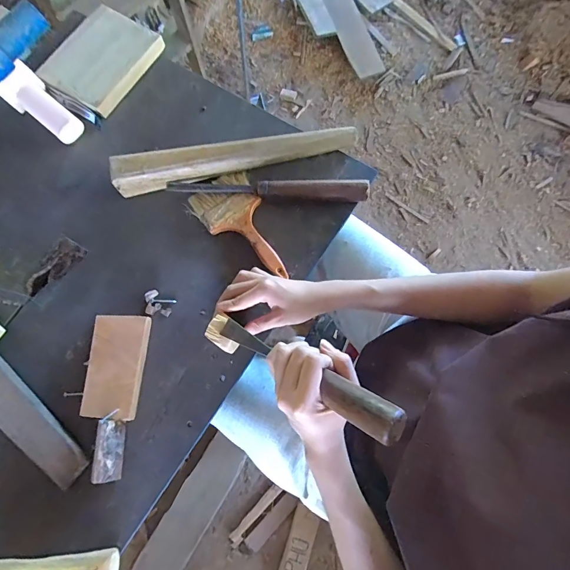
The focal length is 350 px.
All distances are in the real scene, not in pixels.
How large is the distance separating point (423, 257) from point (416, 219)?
14.9 cm

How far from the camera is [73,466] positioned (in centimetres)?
43.2

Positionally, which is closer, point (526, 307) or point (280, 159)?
point (526, 307)

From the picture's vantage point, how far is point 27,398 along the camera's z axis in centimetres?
45.9

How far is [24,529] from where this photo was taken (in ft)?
1.410

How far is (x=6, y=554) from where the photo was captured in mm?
424

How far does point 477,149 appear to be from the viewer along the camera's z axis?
1.408 m

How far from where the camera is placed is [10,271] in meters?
0.525

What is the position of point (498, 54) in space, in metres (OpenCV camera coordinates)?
(0.912, -0.985, 1.506)

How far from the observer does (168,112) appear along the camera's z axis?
1.947ft

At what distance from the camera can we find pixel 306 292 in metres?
0.438

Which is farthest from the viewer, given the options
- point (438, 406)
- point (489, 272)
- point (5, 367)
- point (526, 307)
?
point (5, 367)

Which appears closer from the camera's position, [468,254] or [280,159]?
[280,159]

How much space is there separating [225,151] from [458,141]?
1255 millimetres

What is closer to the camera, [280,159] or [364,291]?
[364,291]

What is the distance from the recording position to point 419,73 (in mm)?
1533

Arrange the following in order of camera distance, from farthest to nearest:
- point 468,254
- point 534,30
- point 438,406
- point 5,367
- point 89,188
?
point 534,30
point 468,254
point 89,188
point 5,367
point 438,406

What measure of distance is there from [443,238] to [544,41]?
991 millimetres

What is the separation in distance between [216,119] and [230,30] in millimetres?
1422

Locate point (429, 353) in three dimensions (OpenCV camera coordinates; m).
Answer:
(0.165, 0.078, 0.402)

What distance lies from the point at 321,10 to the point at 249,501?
1971 millimetres

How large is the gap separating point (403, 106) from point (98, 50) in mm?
1247

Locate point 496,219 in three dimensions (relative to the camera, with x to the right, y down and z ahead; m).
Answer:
(0.785, -0.241, 1.308)
